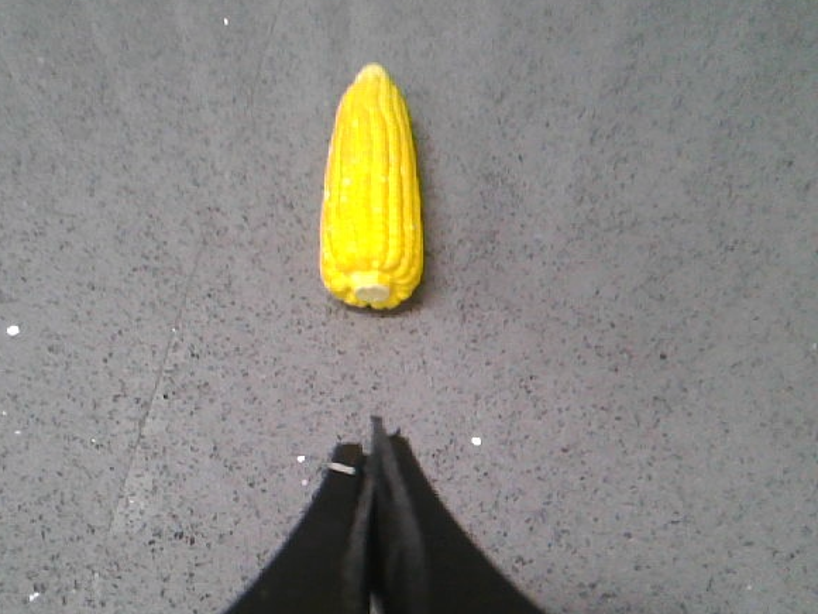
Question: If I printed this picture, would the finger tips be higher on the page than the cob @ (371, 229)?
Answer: no

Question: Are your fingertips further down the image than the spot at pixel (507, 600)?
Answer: no

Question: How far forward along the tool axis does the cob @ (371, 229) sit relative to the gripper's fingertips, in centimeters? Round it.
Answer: 22

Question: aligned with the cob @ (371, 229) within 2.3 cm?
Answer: yes

